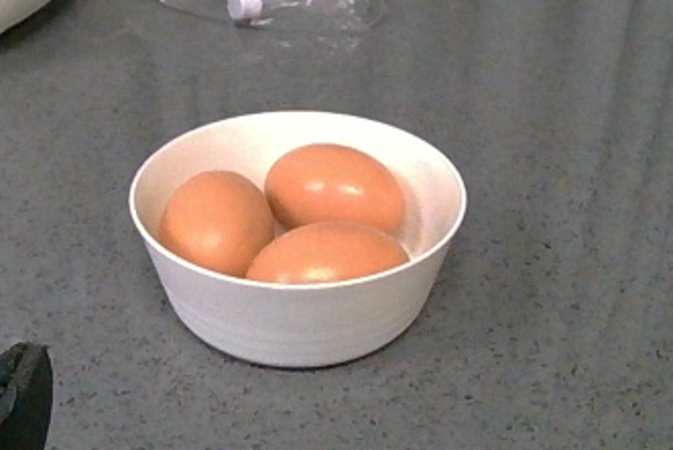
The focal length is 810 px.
To be in line with the white bowl @ column 291, row 326, the fingertips should slide 1.1 centimeters to the left.
